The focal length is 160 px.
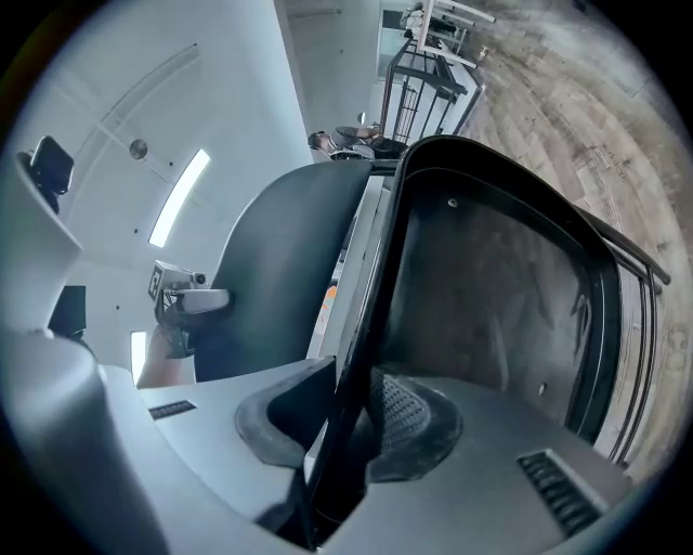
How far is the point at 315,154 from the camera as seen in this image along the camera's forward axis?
2551mm

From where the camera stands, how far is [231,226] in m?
2.86

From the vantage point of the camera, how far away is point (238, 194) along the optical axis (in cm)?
270.2

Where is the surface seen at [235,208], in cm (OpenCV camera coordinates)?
(-237.4, -137.6, 279.4)

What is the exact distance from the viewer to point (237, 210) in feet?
9.42

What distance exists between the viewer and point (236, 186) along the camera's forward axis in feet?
8.41

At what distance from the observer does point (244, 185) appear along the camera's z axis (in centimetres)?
273.1

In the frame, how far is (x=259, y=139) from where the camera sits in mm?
2204

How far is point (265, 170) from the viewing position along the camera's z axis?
2.92 metres

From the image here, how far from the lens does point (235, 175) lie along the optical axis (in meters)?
2.40

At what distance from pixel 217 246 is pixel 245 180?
56.92 inches

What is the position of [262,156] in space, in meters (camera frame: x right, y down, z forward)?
(-1.784, -2.394, 2.608)

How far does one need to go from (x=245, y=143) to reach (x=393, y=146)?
8.912 ft

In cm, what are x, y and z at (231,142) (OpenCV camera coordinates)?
(-204.7, -227.0, 192.8)
